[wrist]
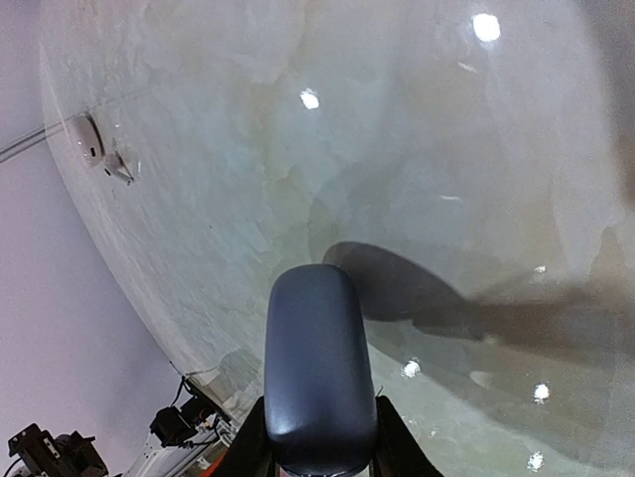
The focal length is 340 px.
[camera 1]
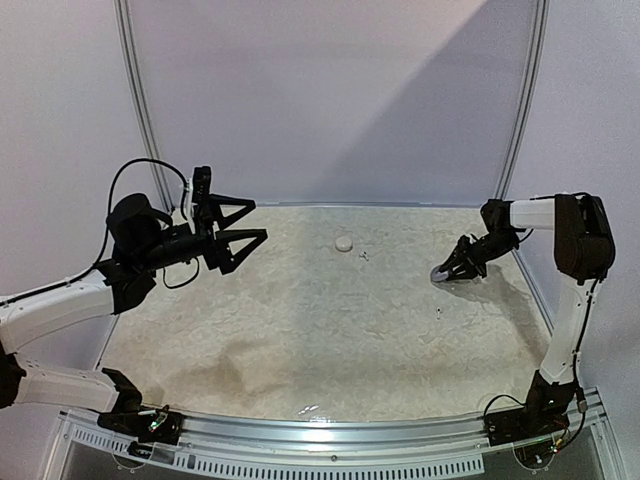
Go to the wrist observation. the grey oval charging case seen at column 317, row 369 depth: 7cm
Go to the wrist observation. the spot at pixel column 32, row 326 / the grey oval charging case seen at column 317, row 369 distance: 93cm
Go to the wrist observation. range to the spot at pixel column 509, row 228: 7cm
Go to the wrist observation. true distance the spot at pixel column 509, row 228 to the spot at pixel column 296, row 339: 5cm
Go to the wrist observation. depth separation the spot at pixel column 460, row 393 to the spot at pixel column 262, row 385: 17cm
